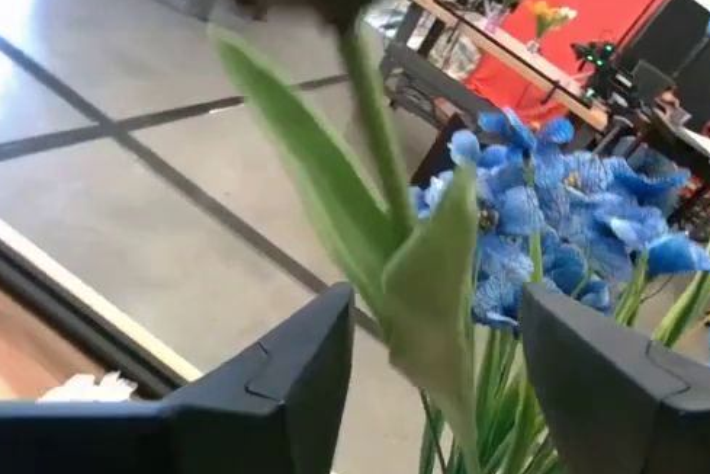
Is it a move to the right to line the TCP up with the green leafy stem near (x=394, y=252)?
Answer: no
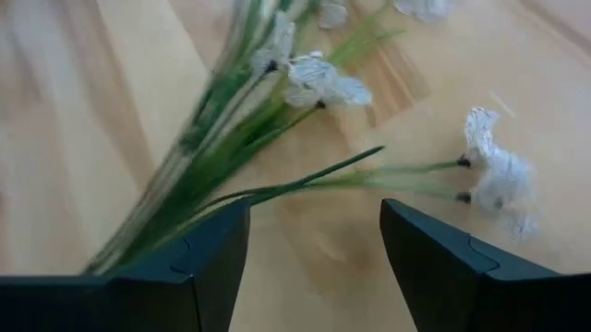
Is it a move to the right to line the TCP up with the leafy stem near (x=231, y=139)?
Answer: no
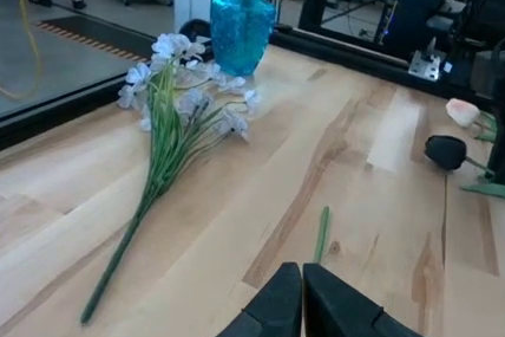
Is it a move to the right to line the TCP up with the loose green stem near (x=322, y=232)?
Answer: yes
